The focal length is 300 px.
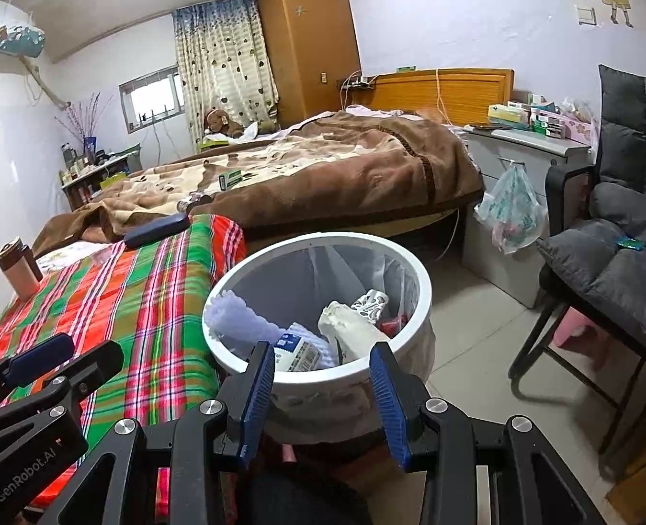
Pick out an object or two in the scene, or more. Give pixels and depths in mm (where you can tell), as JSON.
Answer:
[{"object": "plastic bag", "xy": [513, 214], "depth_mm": 750}, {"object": "teal packet", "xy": [630, 244]}, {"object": "blue-and-white box", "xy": [298, 351], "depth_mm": 270}, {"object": "white round trash bin", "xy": [425, 291], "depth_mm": 266}, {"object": "grey cushioned chair", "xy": [638, 267]}]

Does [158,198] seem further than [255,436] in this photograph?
Yes

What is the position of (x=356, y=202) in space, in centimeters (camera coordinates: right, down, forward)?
(9.7, -17.3, 84.1)

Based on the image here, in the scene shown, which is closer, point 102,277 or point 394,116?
point 102,277

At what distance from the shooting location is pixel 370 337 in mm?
268

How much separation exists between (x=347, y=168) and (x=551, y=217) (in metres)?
0.592

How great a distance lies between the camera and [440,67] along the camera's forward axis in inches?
51.09

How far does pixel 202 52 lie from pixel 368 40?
151.5cm

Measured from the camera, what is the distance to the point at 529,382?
2.030 ft

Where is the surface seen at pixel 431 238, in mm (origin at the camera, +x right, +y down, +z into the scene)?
(428, -96, 1106)

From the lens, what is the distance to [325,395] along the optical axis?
0.690ft

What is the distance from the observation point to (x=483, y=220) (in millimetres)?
875

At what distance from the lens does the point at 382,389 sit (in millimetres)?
96

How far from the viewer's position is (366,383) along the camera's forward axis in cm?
21.2

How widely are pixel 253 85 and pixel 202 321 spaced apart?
2816mm

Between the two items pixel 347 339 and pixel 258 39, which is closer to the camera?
pixel 347 339

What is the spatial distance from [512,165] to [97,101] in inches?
125.59

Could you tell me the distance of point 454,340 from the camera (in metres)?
0.811
